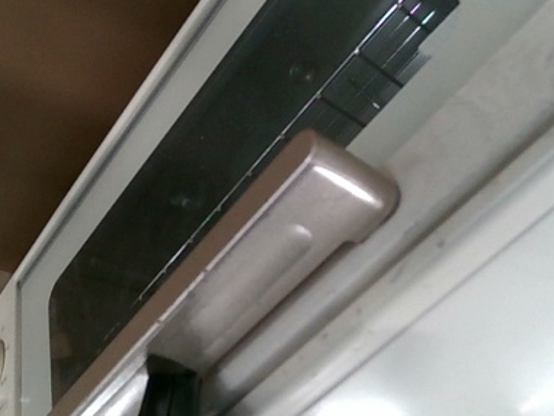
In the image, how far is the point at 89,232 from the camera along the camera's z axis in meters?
0.271

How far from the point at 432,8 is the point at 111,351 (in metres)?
0.127

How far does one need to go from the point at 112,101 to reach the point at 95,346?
134 mm

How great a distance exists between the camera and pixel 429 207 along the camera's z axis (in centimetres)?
12.6

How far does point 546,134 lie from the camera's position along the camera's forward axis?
0.378ft

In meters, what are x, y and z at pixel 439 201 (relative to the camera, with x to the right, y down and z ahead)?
(0.035, -0.001, 0.125)

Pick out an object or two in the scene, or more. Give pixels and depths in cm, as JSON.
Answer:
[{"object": "oven door", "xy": [227, 168], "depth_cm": 23.6}]

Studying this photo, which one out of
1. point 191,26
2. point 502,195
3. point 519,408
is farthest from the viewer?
point 191,26

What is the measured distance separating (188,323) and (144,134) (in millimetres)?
141

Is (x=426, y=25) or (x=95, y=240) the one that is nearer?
(x=426, y=25)

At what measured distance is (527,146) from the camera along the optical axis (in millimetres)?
117

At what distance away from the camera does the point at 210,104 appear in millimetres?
231

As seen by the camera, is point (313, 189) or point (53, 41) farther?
point (53, 41)

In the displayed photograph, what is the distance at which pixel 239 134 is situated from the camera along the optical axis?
226mm

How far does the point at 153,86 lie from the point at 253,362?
163mm

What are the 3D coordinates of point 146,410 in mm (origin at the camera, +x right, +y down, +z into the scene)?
(-30, 46, 126)

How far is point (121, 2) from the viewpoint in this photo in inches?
10.48

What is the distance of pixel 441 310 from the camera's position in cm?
13.6
